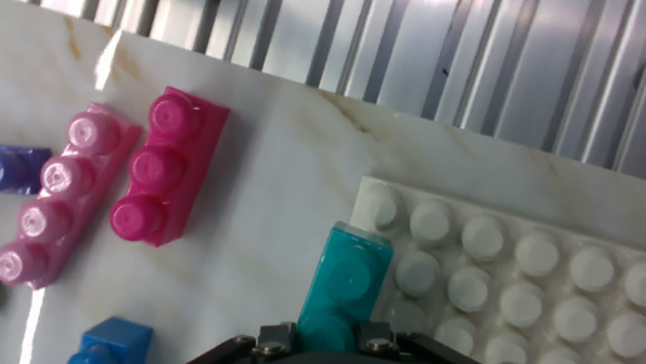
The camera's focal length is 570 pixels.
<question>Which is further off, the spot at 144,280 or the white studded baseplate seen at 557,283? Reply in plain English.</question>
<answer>The spot at 144,280 sits farther back.</answer>
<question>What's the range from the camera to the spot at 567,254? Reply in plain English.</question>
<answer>The spot at 567,254 sits about 0.329 metres away.</answer>
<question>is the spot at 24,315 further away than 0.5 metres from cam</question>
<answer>No</answer>
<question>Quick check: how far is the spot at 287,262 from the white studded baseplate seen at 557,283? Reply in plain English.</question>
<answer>0.168 metres</answer>
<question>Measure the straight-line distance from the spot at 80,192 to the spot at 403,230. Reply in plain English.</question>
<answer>Best guess: 0.203 metres.</answer>
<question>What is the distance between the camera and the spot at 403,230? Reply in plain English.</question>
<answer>It's 0.336 metres away.</answer>
